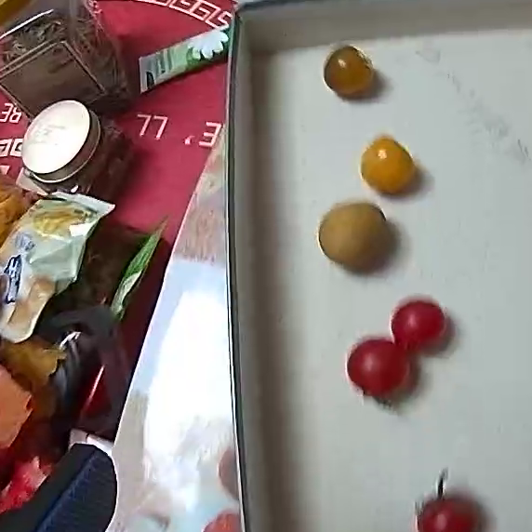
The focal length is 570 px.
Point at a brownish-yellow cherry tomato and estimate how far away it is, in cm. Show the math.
Position in the image: (389, 170)
Edges: (367, 147), (408, 188)
Size in pixels = √((408 − 367)² + (188 − 147)²) = 58 px
Actual size ≈ 2.3 cm
Depth = focal length × actual size / size in pixels = 570 × 2.3 / 58 = 22.6 cm
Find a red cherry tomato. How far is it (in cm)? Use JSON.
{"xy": [419, 321], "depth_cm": 20.6}
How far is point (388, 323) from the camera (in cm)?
22.5
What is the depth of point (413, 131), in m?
0.249
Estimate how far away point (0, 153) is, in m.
0.522
